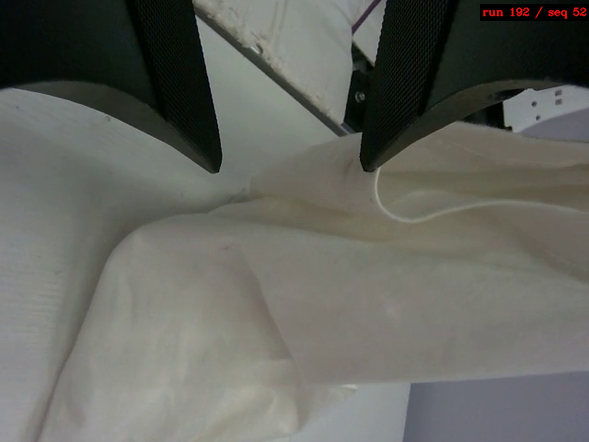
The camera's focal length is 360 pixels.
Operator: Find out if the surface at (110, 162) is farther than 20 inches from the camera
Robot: no
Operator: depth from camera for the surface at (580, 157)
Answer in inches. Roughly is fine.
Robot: 6 inches
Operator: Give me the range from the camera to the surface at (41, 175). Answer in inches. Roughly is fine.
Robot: 9 inches
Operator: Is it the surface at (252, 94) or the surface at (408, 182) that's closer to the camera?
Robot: the surface at (408, 182)
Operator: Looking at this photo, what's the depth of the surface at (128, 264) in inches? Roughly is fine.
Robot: 8 inches
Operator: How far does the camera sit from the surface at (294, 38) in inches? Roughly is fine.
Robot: 15 inches
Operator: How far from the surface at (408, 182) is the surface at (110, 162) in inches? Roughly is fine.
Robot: 8 inches
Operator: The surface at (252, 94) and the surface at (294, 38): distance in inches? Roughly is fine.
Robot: 4 inches
